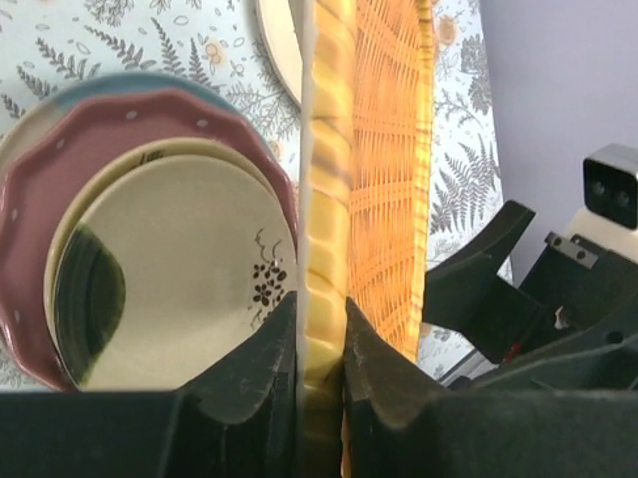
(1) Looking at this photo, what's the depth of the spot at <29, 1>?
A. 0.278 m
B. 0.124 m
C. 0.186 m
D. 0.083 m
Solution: A
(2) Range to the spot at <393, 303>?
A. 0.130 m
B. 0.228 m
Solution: B
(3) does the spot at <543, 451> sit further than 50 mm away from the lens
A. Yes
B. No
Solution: B
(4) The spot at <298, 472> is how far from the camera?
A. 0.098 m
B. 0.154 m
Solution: A
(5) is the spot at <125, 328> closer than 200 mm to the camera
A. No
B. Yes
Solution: A
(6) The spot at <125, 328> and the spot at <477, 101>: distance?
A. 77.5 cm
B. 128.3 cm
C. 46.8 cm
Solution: C
